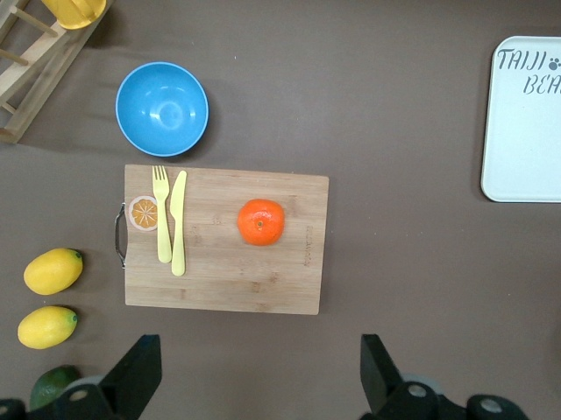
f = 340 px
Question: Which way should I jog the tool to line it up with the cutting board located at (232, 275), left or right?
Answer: Left, as far as I can tell.

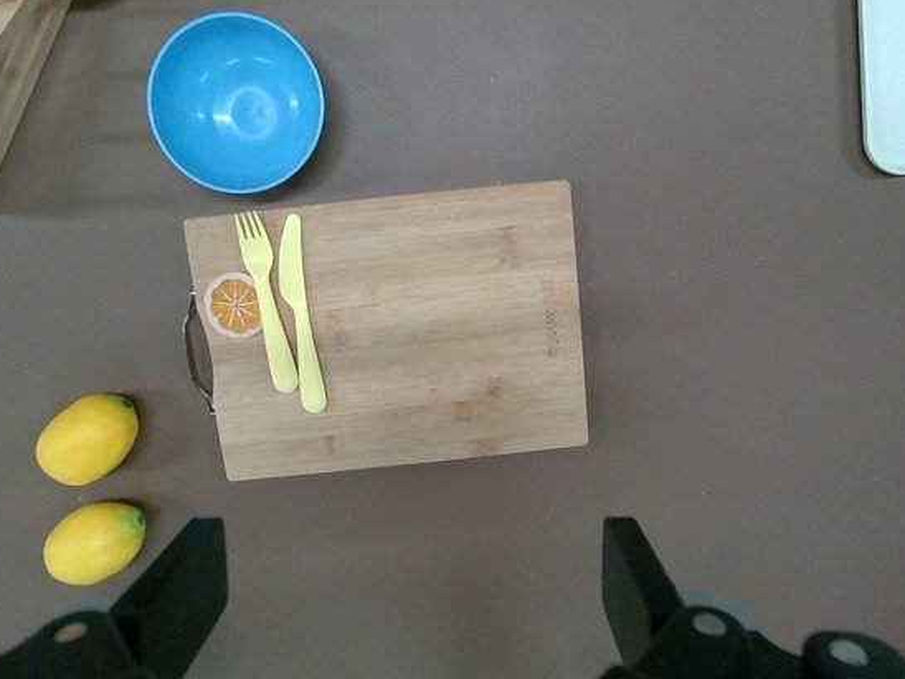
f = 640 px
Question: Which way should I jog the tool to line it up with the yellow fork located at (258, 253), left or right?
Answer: Left, as far as I can tell.

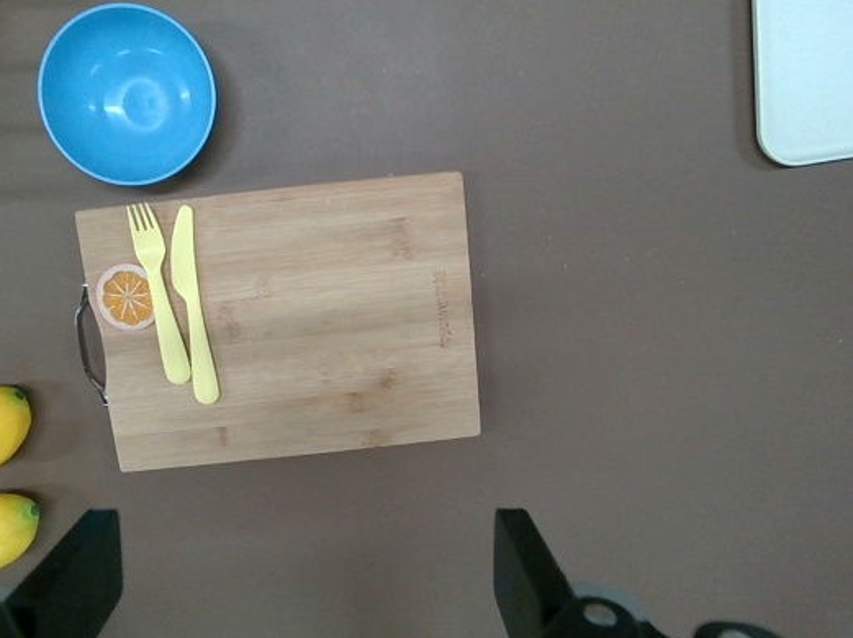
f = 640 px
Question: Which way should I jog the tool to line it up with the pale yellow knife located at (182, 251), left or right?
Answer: Left, as far as I can tell.

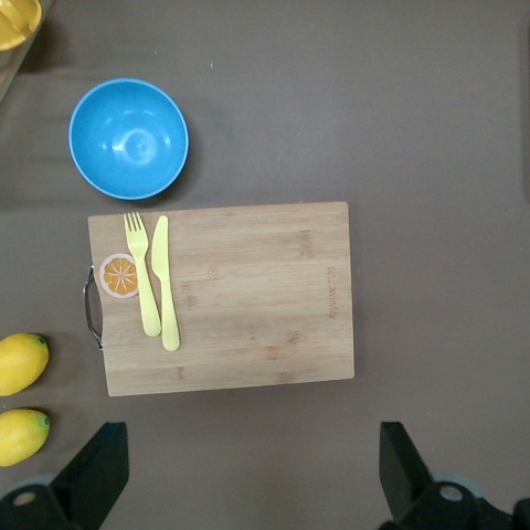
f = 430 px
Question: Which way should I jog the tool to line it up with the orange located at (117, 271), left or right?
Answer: Left, as far as I can tell.

